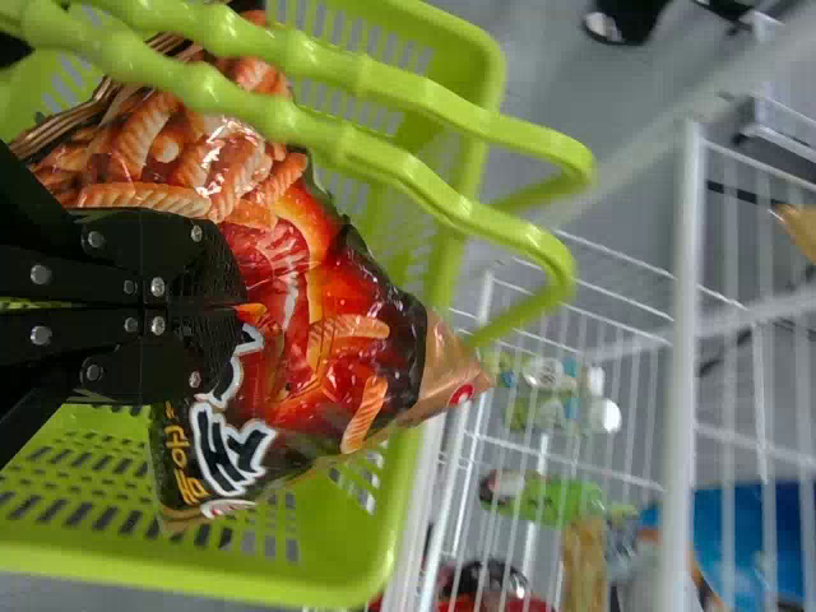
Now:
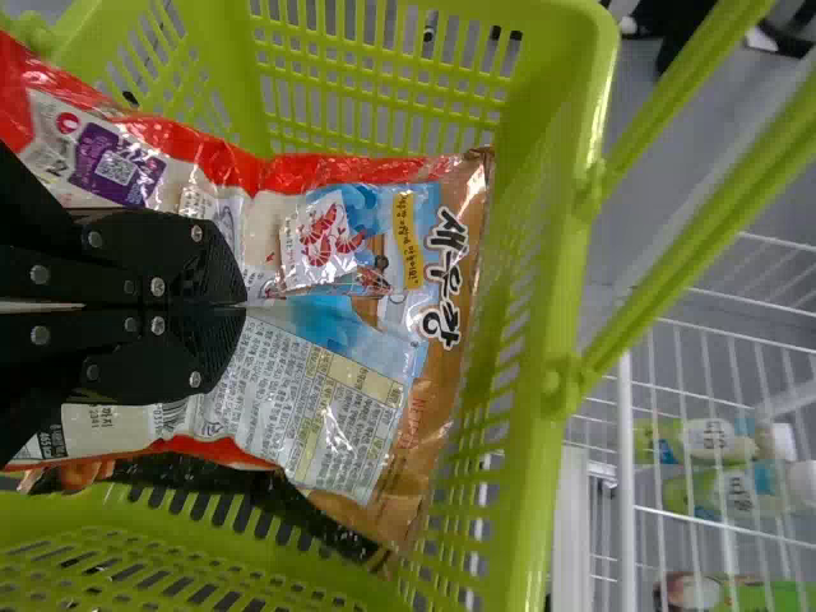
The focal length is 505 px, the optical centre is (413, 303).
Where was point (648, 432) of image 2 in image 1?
[501, 364]
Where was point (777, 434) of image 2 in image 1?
[592, 375]
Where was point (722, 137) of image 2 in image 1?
[637, 85]
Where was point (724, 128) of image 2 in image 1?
[641, 76]
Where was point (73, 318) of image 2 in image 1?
on the gripper
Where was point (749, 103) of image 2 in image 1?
[668, 55]
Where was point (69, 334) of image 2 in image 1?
on the gripper
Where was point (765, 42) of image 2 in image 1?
out of view
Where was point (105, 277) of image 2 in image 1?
on the gripper
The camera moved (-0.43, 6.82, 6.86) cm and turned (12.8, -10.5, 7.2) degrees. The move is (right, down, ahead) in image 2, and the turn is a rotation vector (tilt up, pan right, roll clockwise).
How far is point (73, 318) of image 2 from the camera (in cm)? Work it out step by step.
In image 1: it moves with the camera, so can't triangulate
Estimated depth ≈ 10.4 cm
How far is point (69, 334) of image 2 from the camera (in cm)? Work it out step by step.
In image 1: it moves with the camera, so can't triangulate
Estimated depth ≈ 10.3 cm
